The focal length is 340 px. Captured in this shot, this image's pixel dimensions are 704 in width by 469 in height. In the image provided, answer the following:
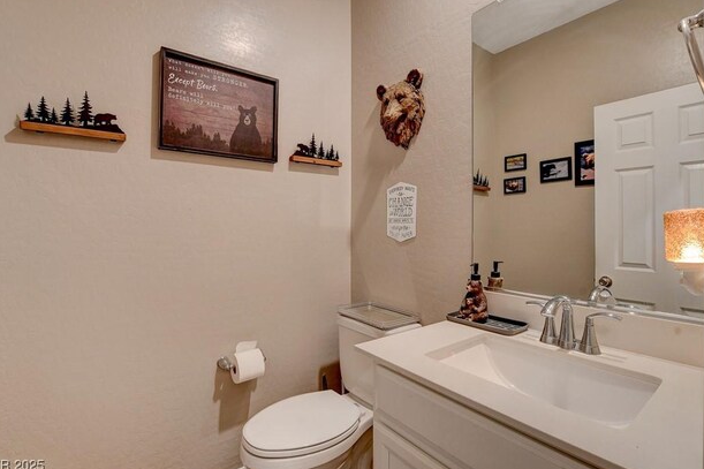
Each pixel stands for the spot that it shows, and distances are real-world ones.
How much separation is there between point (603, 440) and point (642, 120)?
868mm

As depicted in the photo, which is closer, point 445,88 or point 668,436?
point 668,436

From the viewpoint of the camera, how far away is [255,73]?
1593 millimetres

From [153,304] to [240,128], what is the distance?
86 cm

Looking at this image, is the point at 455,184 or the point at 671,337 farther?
the point at 455,184

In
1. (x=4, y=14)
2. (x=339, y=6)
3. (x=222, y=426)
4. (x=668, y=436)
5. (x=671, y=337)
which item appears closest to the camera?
(x=668, y=436)

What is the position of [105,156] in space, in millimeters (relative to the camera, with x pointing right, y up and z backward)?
(-944, 300, -1270)

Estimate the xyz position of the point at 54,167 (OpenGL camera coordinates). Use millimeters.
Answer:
(-1063, 239, -1183)

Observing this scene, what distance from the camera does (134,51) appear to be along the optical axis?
1.32m

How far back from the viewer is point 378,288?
179 cm

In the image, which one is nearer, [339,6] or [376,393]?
[376,393]

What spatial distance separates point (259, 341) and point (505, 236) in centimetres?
121

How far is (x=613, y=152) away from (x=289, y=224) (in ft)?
4.36

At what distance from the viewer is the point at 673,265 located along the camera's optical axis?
2.96 feet

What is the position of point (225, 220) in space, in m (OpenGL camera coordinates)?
(-0.58, 0.06, -1.53)

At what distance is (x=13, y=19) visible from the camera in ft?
3.65

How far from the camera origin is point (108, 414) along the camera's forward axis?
1.29 metres

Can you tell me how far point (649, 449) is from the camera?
575 mm

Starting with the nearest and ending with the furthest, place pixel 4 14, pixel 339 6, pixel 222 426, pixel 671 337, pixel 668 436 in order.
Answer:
pixel 668 436
pixel 671 337
pixel 4 14
pixel 222 426
pixel 339 6

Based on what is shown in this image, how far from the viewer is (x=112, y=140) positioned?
1266mm

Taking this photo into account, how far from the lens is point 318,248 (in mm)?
1830

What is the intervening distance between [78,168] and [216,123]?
54 centimetres

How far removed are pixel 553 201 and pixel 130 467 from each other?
1.91 metres
